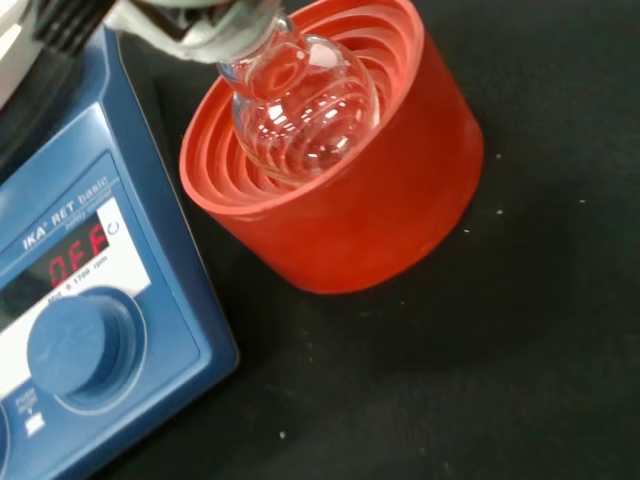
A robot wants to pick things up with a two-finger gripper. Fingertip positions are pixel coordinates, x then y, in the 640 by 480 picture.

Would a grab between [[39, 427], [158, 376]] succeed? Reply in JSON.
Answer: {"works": false, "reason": "slips"}

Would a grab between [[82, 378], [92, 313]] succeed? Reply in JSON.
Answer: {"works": false, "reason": "too_narrow"}

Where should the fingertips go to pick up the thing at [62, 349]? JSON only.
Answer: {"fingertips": [[65, 432], [111, 263]]}

